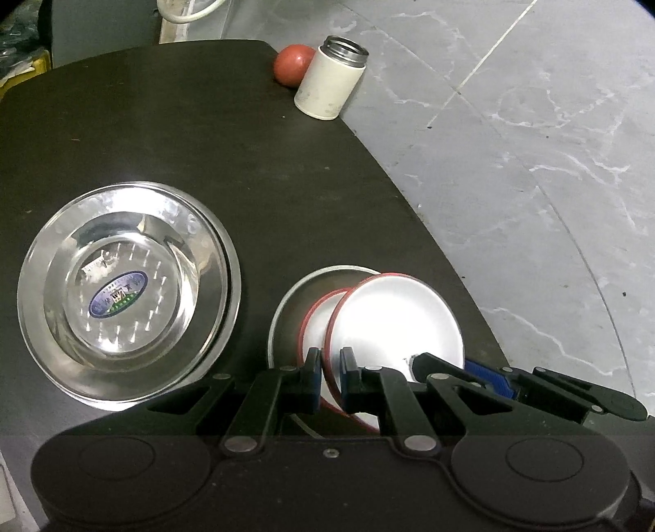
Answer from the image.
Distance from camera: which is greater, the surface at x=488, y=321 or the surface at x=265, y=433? The surface at x=488, y=321.
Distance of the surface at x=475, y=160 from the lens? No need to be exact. 280mm, roughly.
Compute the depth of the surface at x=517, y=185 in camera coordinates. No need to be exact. Roughly 253mm from the viewpoint.
